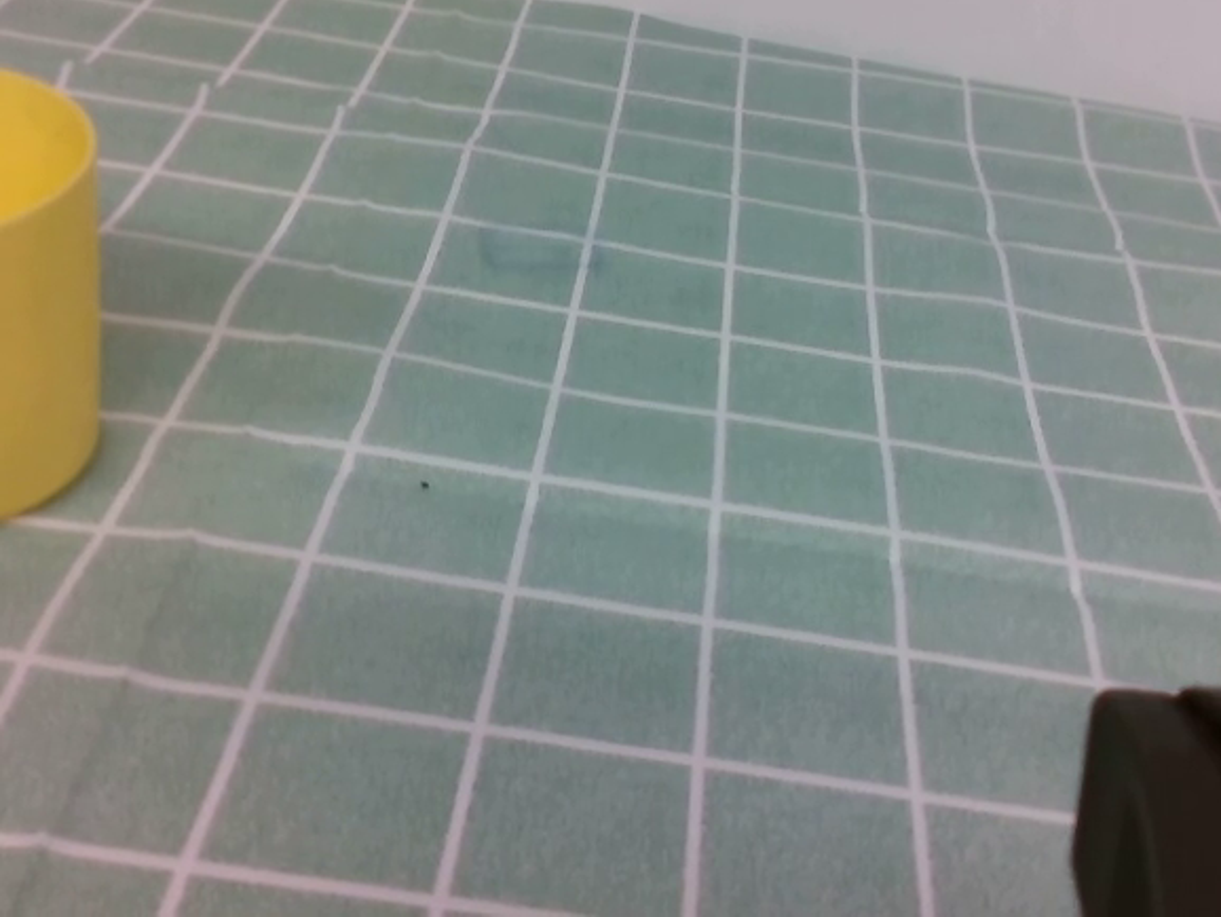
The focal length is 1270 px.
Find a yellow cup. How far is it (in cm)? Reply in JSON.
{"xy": [58, 351], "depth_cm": 28.1}
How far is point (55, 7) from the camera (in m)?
0.503
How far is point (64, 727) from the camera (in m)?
0.263
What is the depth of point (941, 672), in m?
0.310
